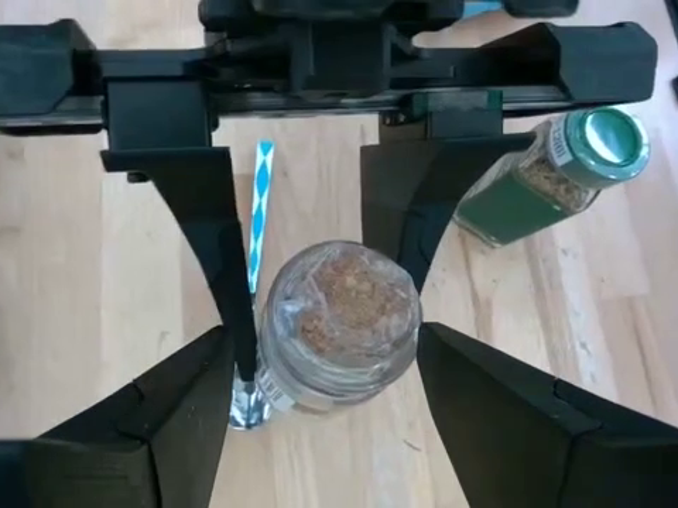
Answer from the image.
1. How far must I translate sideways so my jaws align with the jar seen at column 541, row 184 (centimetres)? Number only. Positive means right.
12.6
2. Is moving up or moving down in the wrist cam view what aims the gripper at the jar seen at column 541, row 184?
up
